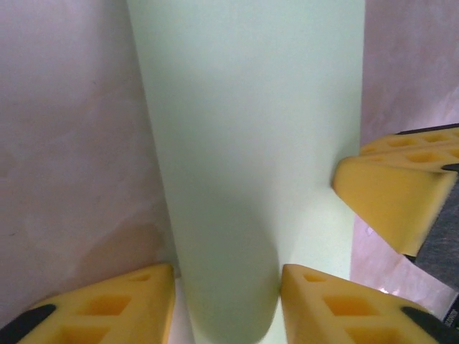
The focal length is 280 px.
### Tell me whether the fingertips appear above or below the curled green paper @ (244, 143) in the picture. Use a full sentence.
In the picture, the fingertips are below the curled green paper @ (244, 143).

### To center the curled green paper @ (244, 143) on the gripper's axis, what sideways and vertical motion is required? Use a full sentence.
The sideways and vertical offset from the gripper's axis to the curled green paper @ (244, 143) is 0.5 centimetres to the right and 4.3 centimetres up.

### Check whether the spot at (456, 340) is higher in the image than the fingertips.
No.

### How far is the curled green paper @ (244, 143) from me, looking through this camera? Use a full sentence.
The camera depth at the curled green paper @ (244, 143) is 8.4 centimetres.

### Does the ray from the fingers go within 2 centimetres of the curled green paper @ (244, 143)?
No.

